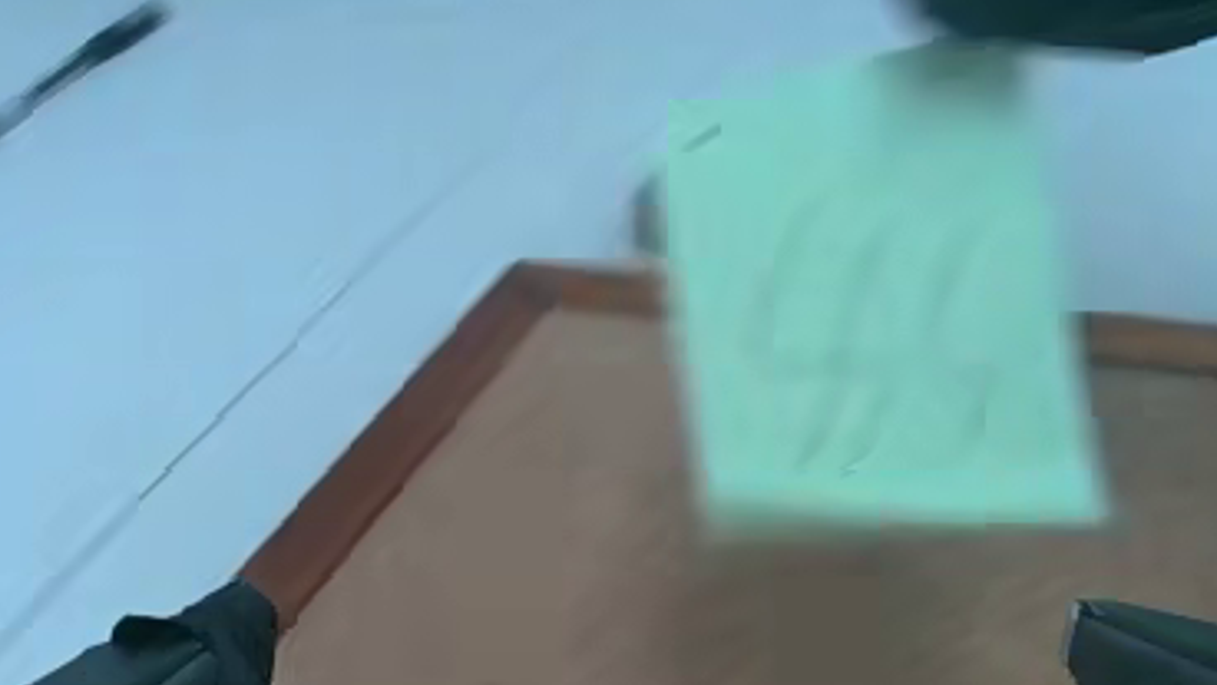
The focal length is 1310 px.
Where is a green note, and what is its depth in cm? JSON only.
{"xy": [881, 365], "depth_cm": 17.5}
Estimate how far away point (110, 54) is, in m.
0.58
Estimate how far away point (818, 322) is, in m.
0.18
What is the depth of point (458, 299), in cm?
35.8
